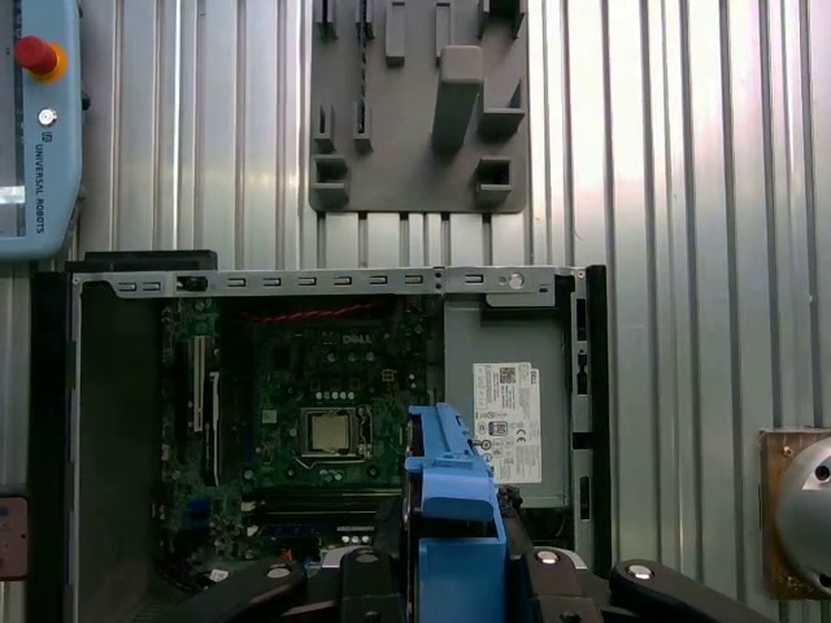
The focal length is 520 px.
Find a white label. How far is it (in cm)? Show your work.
Position in the image: (510, 421)
Edge pixels: (473, 424), (540, 422)
Apparent size = sqrt((540 - 473)^2 + (424 - 422)^2) = 67 px
True size ≈ 4.4 cm
Depth = focal length * true size / apparent size = 520 * 4.4 / 67 = 34.1 cm
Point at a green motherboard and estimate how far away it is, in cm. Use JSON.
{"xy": [281, 377], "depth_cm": 47.1}
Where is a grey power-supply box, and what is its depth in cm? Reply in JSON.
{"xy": [508, 332], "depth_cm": 33.4}
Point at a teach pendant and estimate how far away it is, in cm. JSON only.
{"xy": [35, 156], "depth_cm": 45.0}
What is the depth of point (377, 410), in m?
0.470
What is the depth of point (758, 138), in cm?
49.9
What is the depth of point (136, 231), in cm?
48.9
